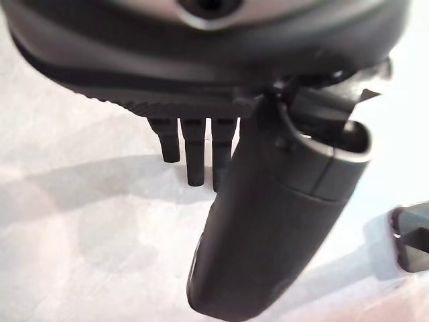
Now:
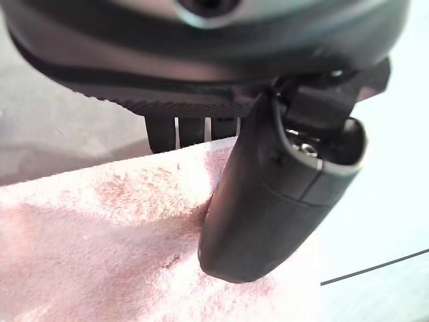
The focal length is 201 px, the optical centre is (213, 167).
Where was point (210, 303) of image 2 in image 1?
out of view
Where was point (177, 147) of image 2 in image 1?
moved
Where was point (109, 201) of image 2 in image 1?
moved
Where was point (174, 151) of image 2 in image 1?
moved
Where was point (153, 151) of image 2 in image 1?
moved
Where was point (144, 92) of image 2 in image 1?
on the gripper
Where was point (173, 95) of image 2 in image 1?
on the gripper
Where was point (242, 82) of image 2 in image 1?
on the gripper
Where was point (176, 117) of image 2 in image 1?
on the gripper
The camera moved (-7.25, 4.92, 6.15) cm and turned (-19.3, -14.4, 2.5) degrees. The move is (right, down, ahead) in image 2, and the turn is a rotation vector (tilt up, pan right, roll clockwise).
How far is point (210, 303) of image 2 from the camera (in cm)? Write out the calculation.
In image 1: out of view, so can't triangulate
Depth by eye ~ 14.3 cm
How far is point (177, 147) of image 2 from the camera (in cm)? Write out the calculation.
In image 1: it moved, so can't triangulate
Depth by eye ~ 6.2 cm
